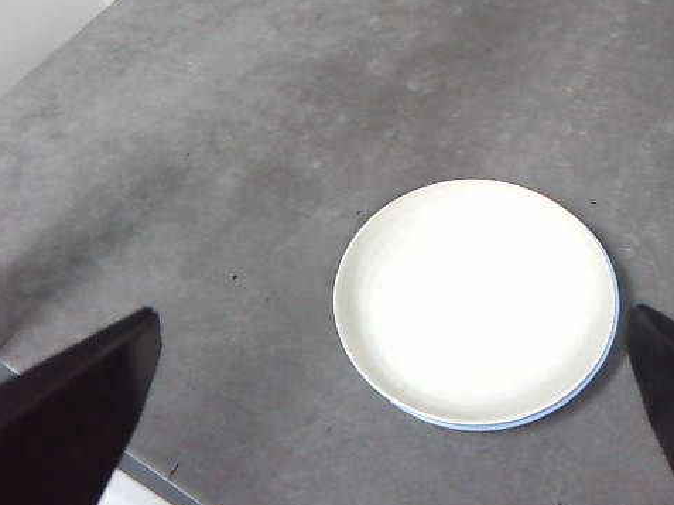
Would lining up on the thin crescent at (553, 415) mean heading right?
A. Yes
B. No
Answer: A
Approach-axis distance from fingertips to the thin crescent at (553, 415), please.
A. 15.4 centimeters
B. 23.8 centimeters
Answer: B
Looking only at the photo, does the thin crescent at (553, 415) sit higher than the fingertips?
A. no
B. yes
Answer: A
